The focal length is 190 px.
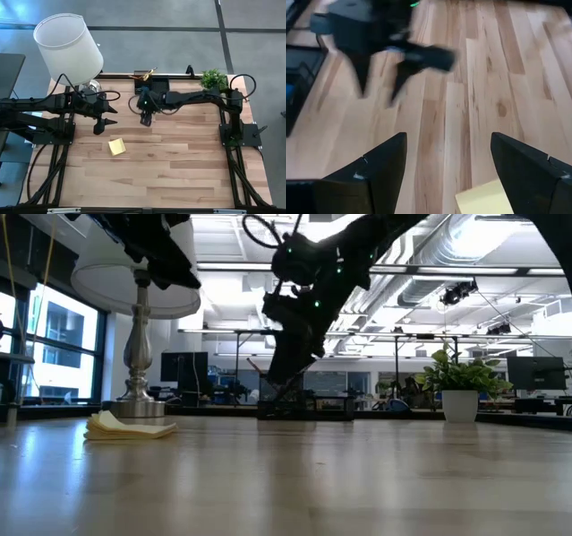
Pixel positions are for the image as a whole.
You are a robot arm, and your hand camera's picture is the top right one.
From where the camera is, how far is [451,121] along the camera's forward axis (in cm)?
34.8

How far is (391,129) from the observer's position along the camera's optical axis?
1.093 ft

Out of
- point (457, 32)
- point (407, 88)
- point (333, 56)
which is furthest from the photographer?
point (457, 32)

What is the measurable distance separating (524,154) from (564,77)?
0.451 m

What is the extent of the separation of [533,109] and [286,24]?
0.561 meters

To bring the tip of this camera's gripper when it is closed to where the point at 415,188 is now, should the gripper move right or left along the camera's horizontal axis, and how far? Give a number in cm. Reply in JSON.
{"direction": "left", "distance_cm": 3.5}

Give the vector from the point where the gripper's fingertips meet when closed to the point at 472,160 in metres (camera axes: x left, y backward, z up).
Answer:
(-0.057, -0.204, -0.067)

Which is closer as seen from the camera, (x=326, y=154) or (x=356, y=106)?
(x=326, y=154)

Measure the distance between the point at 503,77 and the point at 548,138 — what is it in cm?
15.1

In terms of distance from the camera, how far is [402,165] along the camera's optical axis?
0.094m

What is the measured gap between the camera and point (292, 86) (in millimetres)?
324

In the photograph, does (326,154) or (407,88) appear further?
(407,88)

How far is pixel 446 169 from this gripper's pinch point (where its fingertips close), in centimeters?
20.9

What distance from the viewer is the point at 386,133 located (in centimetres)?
32.9

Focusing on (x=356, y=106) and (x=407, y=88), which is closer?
(x=356, y=106)

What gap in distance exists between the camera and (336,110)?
0.347 m

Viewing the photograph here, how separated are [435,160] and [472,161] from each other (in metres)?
0.060

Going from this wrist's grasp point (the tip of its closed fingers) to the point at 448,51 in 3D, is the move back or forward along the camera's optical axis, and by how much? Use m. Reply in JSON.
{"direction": "forward", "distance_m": 0.135}

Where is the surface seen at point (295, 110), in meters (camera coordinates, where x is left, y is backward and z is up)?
(0.225, -0.332, -0.007)

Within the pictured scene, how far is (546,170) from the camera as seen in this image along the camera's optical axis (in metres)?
0.063

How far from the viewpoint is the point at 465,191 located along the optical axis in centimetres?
28.7

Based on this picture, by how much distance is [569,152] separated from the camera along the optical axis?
1.077 ft

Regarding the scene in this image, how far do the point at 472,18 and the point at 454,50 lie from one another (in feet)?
0.479

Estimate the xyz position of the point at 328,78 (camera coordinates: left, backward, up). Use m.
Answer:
(0.196, -0.383, 0.055)

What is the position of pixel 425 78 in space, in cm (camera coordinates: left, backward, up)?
(0.6, -39.9, 5.9)

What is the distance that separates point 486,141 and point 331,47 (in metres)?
0.381

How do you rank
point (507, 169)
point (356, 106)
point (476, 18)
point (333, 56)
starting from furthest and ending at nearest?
point (476, 18), point (333, 56), point (356, 106), point (507, 169)
